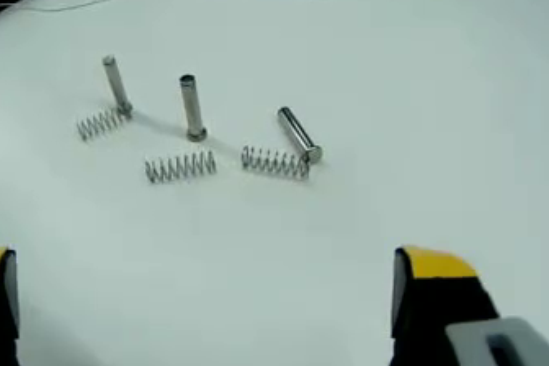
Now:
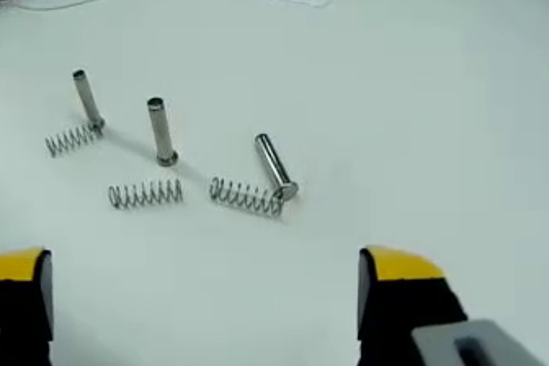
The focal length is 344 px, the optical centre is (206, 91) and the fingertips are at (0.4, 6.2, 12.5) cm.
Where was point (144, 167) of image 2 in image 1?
[175, 144]
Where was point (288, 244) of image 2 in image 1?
[315, 207]
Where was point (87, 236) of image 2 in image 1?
[122, 211]
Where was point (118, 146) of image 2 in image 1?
[147, 127]
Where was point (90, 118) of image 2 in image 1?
[119, 103]
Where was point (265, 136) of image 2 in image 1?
[286, 109]
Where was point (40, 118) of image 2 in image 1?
[67, 107]
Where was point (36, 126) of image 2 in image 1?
[65, 114]
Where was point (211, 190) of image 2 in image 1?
[242, 158]
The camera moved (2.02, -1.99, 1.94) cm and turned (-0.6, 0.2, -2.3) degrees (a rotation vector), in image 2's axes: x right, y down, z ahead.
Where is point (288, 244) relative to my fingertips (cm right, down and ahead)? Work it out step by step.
Match in image 1: (315, 207)
Lens distortion: too large to triangulate
Depth by eye ≈ 20.0 cm
Right of the camera ≈ 5.2 cm
Down from the camera ≈ 9.7 cm
From the fingertips = (right, down, depth) - fingertips = (5.2, 9.7, 20.0) - (0.4, 6.2, 12.5) = (4.8, 3.5, 7.5) cm
Between the fingers? no
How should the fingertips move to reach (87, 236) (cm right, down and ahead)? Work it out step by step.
Match in image 1: (122, 211)
Lens distortion: too large to triangulate
Depth by eye ≈ 21.3 cm
Right of the camera ≈ -8.3 cm
Down from the camera ≈ 10.0 cm
From the fingertips = (right, down, depth) - fingertips = (-8.3, 10.0, 21.3) - (0.4, 6.2, 12.5) = (-8.7, 3.8, 8.8) cm
Between the fingers? no
